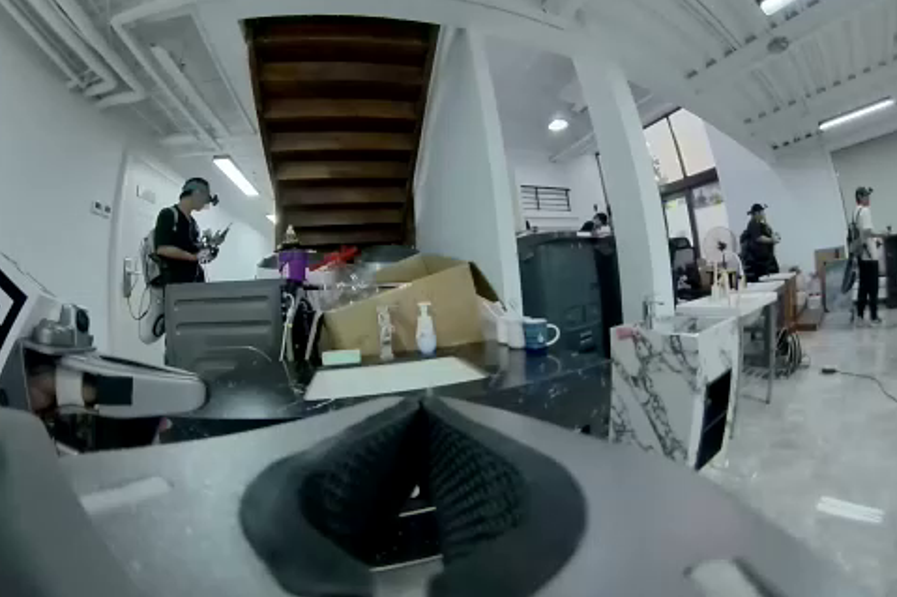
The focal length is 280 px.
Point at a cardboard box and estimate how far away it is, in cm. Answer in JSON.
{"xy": [444, 281], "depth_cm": 100.5}
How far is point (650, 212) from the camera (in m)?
1.378
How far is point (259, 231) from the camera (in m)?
3.475
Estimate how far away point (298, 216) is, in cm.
260.9
